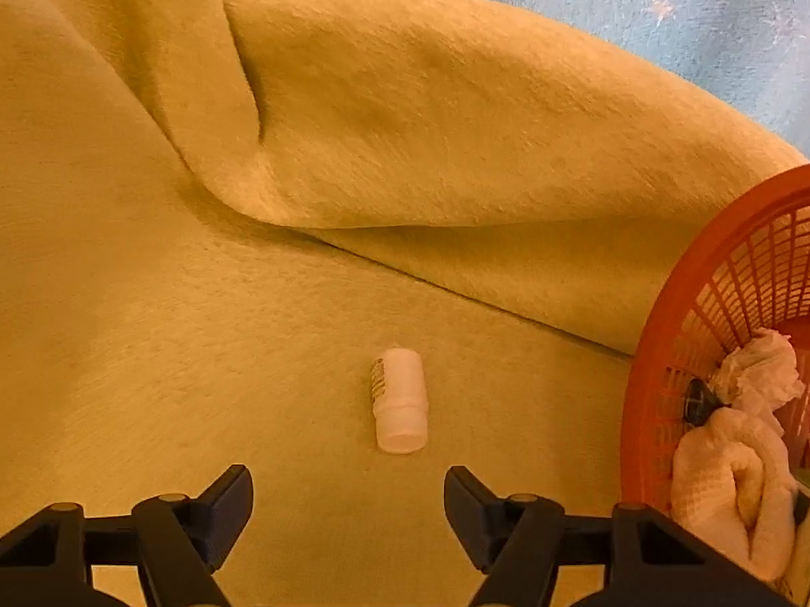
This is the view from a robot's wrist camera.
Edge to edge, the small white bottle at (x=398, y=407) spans 2.8 centimetres.
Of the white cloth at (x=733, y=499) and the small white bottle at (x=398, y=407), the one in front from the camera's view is the white cloth.
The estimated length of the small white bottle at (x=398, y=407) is 5.4 centimetres.
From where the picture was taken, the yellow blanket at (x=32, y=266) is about 17.7 centimetres away.
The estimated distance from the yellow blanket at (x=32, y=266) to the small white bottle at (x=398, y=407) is 18.2 centimetres.
